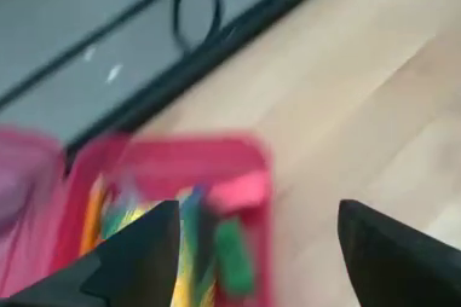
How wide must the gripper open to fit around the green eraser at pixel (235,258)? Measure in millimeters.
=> roughly 20mm
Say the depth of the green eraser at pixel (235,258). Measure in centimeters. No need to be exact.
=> roughly 23cm
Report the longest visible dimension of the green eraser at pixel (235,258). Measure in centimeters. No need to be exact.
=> roughly 4cm
